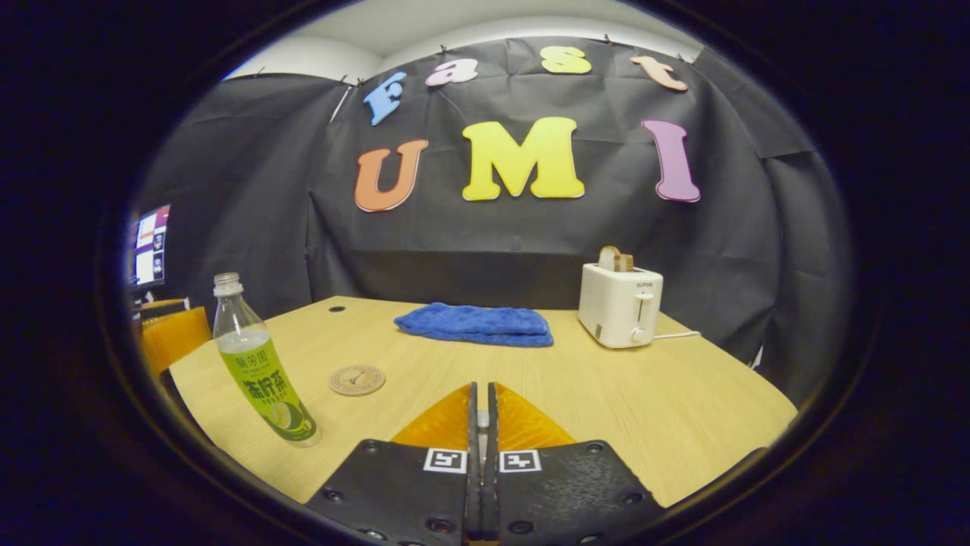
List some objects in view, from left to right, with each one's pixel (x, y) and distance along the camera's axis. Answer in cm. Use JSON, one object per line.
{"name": "round wooden coaster", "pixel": [355, 380], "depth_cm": 30.1}
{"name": "colorful letter cutout", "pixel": [367, 196], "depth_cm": 76.8}
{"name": "blue towel", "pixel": [436, 321], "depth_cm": 55.1}
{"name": "colorful letter cutout", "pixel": [547, 145], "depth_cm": 58.5}
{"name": "white toaster", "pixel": [620, 309], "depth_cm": 39.4}

